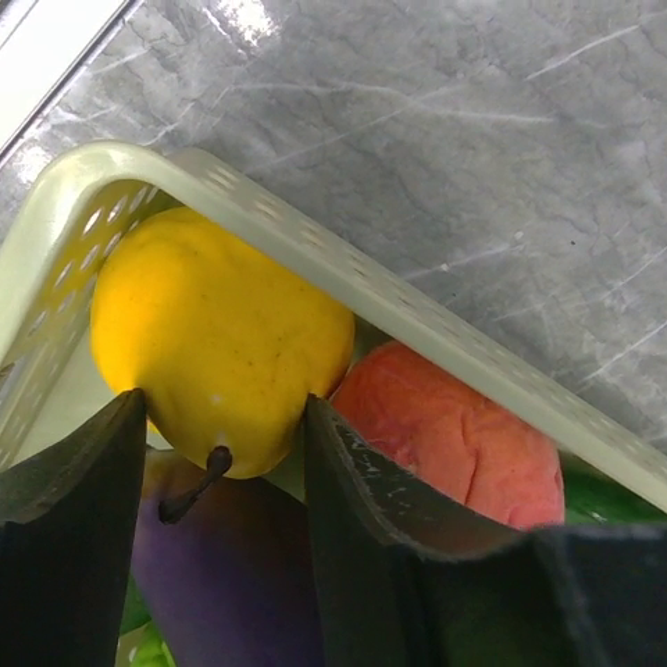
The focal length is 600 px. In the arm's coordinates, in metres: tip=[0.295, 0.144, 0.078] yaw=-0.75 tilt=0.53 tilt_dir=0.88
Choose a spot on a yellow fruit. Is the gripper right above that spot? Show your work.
Yellow fruit: pixel (217, 334)
Spot straight below the gripper: (226, 407)
Error right in the image ~ -0.002 m
Error up in the image ~ 0.020 m
Image right, in the arm's axes = (cos(yaw), sin(yaw)) = (cos(-0.75), sin(-0.75)) = (0.732, -0.682)
Image up, in the arm's axes = (-sin(yaw), cos(yaw)) = (0.682, 0.732)
Move = error right * image right + error up * image up = -0.002 * (0.732, -0.682) + 0.020 * (0.682, 0.732) = (0.012, 0.016) m
Target = tip + move = (0.295, 0.144) + (0.012, 0.016) = (0.307, 0.160) m
Distance to move = sqrt(0.012**2 + 0.016**2) = 0.02000 m
Lined up (within 0.02 m)? 0.02000 >= 0.02, so no
